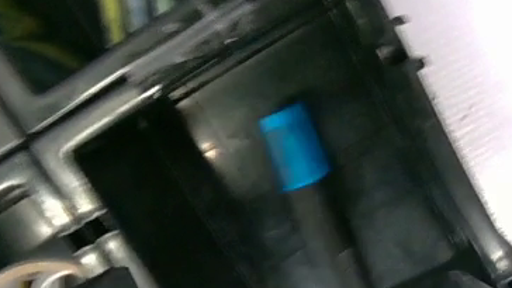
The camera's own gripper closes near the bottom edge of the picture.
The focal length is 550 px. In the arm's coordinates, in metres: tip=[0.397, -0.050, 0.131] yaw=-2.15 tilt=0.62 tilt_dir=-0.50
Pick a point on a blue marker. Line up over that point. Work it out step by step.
Blue marker: at (301, 163)
Where the gripper would land: (309, 192)
Offset right in the picture ~ -0.002 m
Offset up in the picture ~ 0.014 m
Picture right, in the arm's axes = (cos(yaw), sin(yaw)) = (cos(-2.15), sin(-2.15)) = (-0.547, -0.837)
Picture up, in the arm's axes = (-sin(yaw), cos(yaw)) = (0.837, -0.547)
Move = offset right * picture right + offset up * picture up = -0.002 * (-0.547, -0.837) + 0.014 * (0.837, -0.547) = (0.013, -0.006) m
New position = tip + move = (0.397, -0.050) + (0.013, -0.006) = (0.410, -0.056) m
Distance to move = sqrt(0.013**2 + (-0.006)**2) = 0.014 m
Lined up already (within 0.02 m)? 0.014 < 0.02, so yes
